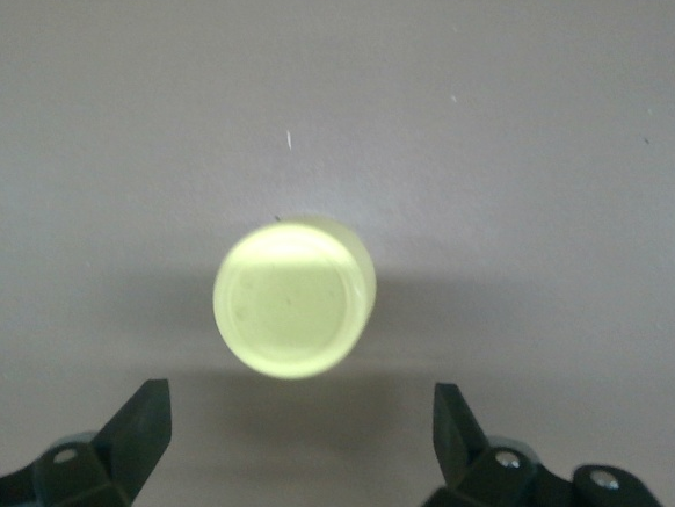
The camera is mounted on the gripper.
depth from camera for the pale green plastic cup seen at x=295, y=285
16.0 cm.
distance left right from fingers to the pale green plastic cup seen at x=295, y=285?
0.4 cm to the left.
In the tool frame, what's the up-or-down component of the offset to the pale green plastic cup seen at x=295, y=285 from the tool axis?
4.0 cm up.
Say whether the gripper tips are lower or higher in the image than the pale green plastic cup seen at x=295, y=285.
Lower.
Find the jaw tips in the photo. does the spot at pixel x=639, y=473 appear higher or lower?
Lower.
